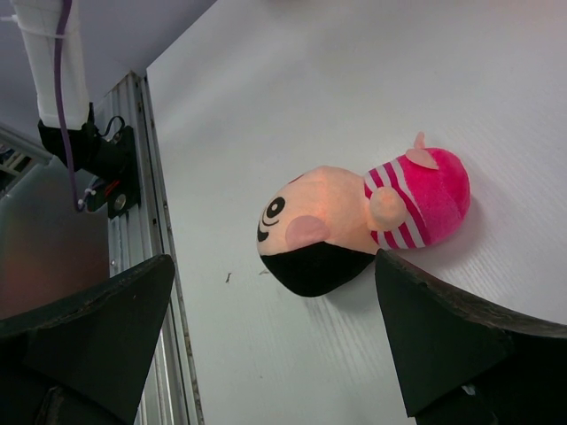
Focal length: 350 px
Weighing the spot at column 148, row 74 against the spot at column 518, row 185 for camera distance, the nearer is the spot at column 518, row 185.
Seen from the camera, the spot at column 275, row 154 lies at a depth of 17.3 inches.
Measured from the camera, the spot at column 141, row 27 is 28.3 inches away.
In the real scene, the spot at column 267, row 325 and the spot at column 518, row 185 are separated by 10.0 inches, point to point.
The distance of the spot at column 99, row 186 from the spot at column 275, row 154 is about 14.8 inches.
